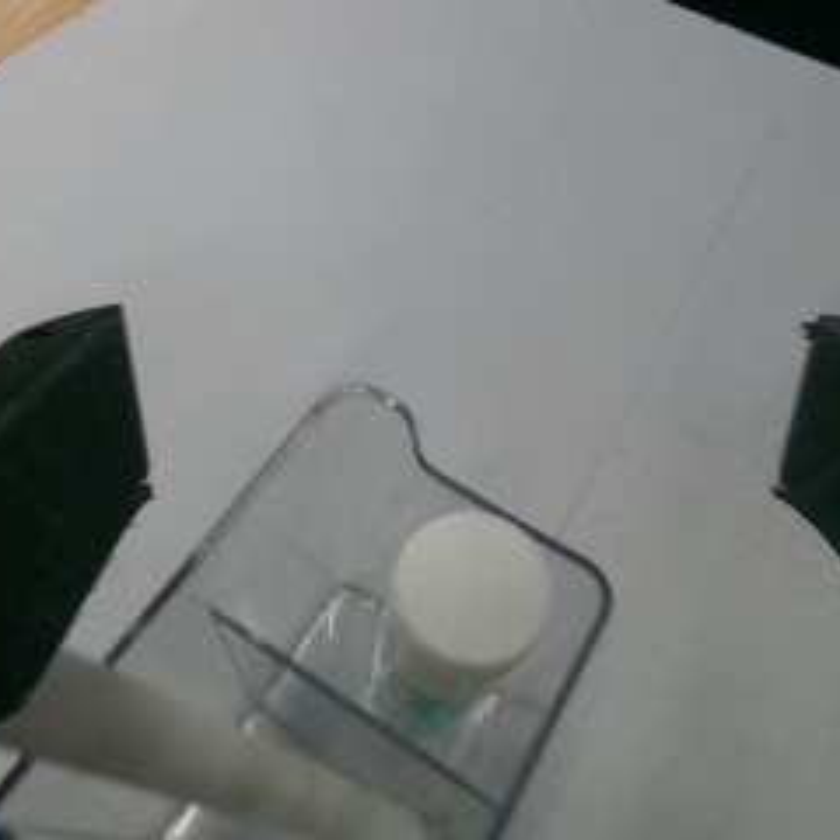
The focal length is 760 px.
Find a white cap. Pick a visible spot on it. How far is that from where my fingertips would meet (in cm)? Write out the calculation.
Where the fingertips would meet: pixel (446, 387), depth ≈ 10.8 cm
White cap: pixel (470, 586), depth ≈ 12.2 cm
Ahead = object depth − fingertip depth = 12.2 − 10.8 = 1.4 cm
Right of the fingertips ≈ 0.4 cm
Down from the fingertips ≈ 3.1 cm
Total distance = √(ahead² + right² + down²) = √(1.4² + 0.4² + 3.1²) = 3.4 cm
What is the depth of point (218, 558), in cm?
12.2
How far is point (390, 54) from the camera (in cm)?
35.4
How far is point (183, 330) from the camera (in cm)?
26.2
